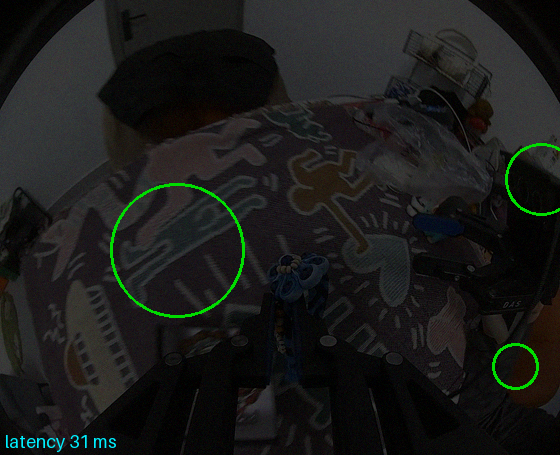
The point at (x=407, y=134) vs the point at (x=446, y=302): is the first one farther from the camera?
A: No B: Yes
B
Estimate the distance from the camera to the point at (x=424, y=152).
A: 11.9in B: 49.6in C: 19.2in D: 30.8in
A
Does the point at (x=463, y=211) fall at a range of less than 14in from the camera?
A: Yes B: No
A
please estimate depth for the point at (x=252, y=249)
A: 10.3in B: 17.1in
A
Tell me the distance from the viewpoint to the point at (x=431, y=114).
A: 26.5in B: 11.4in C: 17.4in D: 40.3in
B
